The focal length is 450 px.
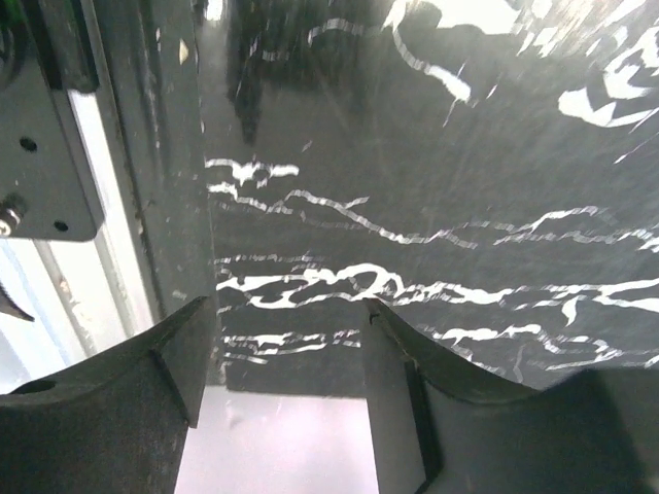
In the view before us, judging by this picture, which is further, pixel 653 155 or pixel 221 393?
pixel 221 393

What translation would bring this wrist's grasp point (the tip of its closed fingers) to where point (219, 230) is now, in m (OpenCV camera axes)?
(-0.035, -0.027, 0.053)

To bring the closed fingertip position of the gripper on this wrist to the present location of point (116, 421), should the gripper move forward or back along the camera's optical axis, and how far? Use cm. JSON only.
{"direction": "back", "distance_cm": 8.0}

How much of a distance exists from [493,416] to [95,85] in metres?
0.17

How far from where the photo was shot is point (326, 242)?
0.21m

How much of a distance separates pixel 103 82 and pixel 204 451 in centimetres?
25.6

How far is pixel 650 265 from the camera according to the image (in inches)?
8.69

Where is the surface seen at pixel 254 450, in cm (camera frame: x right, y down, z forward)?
(-5.3, 14.5, 31.4)

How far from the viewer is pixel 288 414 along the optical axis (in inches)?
12.83

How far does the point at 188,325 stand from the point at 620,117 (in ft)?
0.54

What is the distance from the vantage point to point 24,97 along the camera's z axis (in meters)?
0.15

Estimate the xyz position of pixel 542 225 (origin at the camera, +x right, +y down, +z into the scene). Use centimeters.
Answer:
(9.4, -0.9, 20.2)

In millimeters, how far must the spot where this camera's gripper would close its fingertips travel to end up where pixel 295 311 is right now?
96

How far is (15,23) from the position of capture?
0.13 meters

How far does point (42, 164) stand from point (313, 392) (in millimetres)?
216

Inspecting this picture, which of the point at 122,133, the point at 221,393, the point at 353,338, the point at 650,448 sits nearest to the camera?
the point at 650,448

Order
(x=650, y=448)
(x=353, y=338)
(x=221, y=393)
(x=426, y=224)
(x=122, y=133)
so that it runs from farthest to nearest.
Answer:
(x=221, y=393)
(x=353, y=338)
(x=426, y=224)
(x=122, y=133)
(x=650, y=448)

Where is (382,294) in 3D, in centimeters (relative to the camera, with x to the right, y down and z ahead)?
(2.7, 2.5, 23.4)

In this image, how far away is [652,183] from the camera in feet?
0.61

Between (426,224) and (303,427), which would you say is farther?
(303,427)

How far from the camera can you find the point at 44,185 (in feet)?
0.58

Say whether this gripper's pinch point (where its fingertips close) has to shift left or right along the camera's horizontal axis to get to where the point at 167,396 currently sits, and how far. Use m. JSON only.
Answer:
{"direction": "left", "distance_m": 0.020}

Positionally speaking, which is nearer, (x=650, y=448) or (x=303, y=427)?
(x=650, y=448)

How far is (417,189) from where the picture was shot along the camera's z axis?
0.19 meters

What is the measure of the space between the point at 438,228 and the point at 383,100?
0.07 meters

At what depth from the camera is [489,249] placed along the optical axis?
212 millimetres

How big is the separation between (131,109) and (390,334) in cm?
13.5
